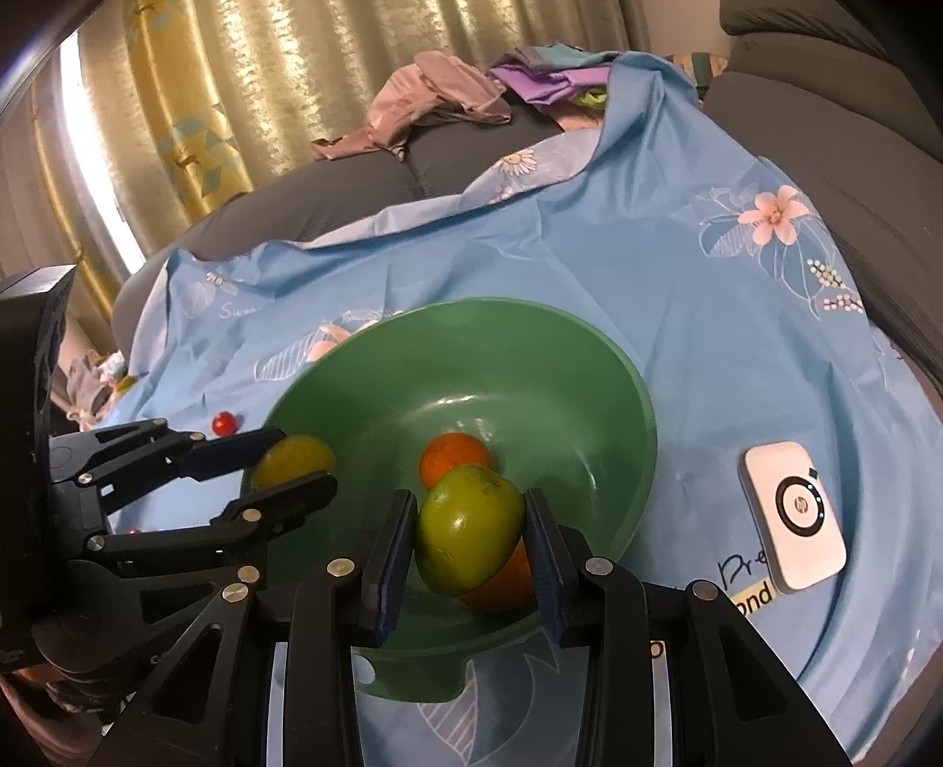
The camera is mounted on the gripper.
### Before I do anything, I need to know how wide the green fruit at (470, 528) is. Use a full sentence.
To fit around the green fruit at (470, 528), the fingers should spread 1.2 in.

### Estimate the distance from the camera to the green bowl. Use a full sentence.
The distance from the camera to the green bowl is 9.2 in.

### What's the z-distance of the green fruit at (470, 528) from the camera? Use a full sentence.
The camera's distance to the green fruit at (470, 528) comes out to 3.9 in.

